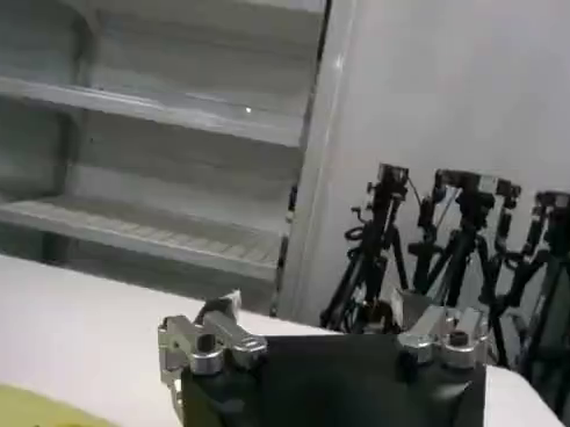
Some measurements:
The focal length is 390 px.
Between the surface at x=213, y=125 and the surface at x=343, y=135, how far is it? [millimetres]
about 607 mm
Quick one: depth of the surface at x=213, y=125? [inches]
about 41.1 in
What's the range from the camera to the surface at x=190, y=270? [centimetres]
about 144.2 cm
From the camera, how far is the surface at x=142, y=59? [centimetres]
about 144.6 cm
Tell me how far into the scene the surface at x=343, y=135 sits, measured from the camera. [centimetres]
about 148.1 cm
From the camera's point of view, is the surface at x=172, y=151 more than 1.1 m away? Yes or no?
yes
